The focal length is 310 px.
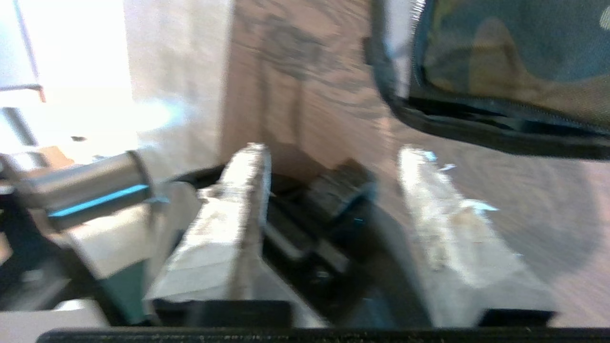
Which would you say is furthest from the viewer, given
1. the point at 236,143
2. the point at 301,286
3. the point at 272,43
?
the point at 236,143

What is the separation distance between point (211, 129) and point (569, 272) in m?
0.714

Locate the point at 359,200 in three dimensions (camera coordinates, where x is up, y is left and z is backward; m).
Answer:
(-0.038, -0.071, -0.414)

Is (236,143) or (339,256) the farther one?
(236,143)

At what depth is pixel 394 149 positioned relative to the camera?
0.434 meters

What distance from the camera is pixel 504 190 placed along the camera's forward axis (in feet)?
1.154

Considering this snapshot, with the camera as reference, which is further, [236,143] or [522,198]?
[236,143]

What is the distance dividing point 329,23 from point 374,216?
297mm

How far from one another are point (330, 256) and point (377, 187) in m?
0.185

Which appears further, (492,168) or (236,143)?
(236,143)

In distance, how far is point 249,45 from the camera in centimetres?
57.9

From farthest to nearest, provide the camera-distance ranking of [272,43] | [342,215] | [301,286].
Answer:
[272,43] → [342,215] → [301,286]

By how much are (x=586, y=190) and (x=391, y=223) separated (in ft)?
0.760

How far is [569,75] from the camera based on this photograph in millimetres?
167

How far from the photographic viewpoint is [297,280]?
29.3cm

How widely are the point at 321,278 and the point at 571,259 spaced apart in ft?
0.882

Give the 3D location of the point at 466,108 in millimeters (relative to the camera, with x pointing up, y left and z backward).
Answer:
(45, -112, -216)

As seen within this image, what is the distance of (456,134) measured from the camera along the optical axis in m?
0.227

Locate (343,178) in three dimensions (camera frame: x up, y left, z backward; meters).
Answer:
(-0.008, -0.049, -0.412)

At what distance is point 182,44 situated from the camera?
28.84 inches

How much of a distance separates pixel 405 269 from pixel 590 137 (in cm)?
32.2

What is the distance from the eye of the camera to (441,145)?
1.267 feet

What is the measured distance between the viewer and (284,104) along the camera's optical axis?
563mm
